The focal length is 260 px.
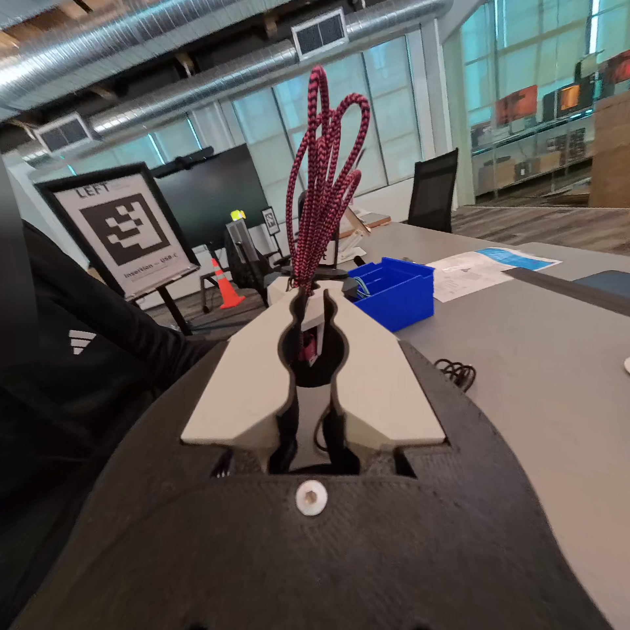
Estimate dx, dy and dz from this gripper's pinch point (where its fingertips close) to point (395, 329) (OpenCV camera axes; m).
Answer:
(0.167, 0.044, 0.396)

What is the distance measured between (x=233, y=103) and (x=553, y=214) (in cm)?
485.0

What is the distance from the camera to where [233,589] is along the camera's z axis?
1.54 inches

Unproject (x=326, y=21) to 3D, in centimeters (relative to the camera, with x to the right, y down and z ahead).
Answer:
(14.8, -372.3, 334.9)

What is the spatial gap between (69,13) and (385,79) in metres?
4.076

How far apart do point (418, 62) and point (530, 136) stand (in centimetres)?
214.3

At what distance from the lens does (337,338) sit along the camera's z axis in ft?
0.333

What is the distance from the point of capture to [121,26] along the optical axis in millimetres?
2325

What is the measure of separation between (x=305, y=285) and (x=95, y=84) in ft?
17.060

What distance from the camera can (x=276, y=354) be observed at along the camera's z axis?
3.49 inches

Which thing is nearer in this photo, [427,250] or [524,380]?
[524,380]

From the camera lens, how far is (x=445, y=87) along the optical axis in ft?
13.388

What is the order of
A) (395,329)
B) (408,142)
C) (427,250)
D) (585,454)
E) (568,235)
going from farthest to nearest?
(408,142), (568,235), (427,250), (395,329), (585,454)

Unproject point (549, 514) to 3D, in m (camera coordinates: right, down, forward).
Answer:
(0.196, 0.167, 0.221)

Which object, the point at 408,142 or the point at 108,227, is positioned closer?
the point at 108,227

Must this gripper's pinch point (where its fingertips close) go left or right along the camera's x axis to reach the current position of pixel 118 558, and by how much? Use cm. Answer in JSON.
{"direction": "left", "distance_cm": 3.2}

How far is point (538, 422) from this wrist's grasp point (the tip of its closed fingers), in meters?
0.313

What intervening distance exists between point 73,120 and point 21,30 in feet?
3.770

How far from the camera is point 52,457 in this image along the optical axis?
0.245 m

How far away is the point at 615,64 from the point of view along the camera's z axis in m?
3.629

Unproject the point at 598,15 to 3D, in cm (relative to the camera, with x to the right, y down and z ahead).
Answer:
(395.1, -416.6, 368.2)

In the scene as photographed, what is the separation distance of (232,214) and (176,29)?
66.11 inches

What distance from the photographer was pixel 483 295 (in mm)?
568

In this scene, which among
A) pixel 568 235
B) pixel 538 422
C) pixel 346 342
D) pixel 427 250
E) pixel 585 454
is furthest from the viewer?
pixel 568 235

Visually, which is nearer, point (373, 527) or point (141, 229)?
point (373, 527)

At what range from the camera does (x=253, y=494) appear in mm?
50

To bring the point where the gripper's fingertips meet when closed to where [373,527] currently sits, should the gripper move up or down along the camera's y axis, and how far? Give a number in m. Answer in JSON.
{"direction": "down", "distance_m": 0.052}
